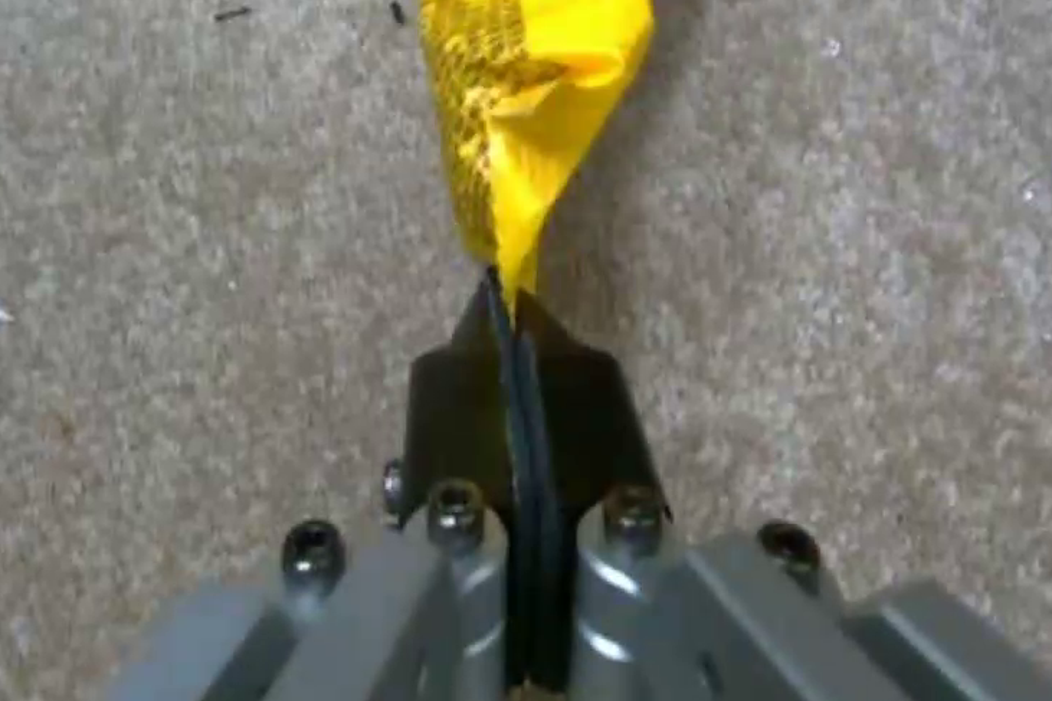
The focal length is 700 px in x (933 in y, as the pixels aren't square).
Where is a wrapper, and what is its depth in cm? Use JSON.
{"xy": [523, 20], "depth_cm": 12.7}
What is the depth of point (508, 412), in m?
0.110
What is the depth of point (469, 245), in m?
0.134
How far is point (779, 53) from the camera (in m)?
0.163
